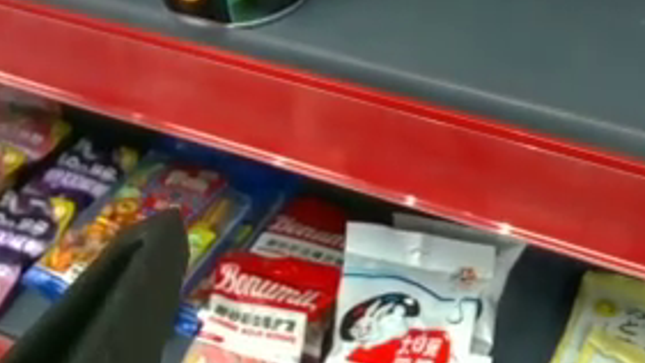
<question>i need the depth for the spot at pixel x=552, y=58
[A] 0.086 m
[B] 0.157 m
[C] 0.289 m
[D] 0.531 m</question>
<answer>C</answer>
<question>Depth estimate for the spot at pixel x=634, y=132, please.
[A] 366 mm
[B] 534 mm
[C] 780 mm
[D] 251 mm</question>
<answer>D</answer>
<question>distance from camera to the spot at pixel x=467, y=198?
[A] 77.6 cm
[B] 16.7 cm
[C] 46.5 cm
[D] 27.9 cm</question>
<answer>D</answer>
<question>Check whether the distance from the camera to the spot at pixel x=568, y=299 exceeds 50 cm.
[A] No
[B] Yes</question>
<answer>B</answer>
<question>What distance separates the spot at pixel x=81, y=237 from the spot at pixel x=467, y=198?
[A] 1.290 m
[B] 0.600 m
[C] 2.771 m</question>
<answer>B</answer>
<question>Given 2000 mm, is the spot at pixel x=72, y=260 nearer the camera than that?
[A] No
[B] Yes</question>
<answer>B</answer>
